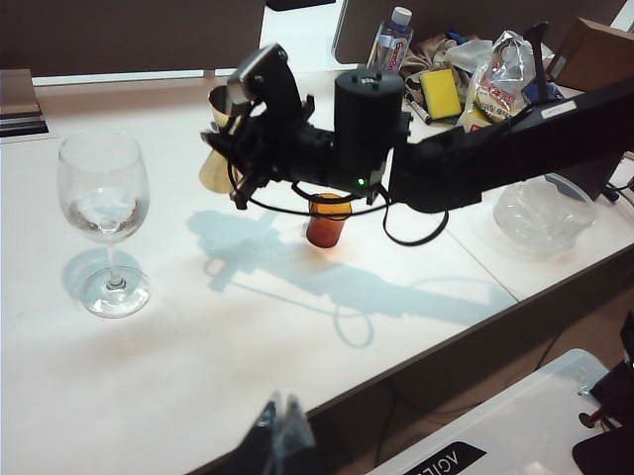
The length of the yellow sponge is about 10 cm.
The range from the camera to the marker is 103 cm.
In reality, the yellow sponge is 7 cm wide.
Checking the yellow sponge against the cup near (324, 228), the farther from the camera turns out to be the yellow sponge.
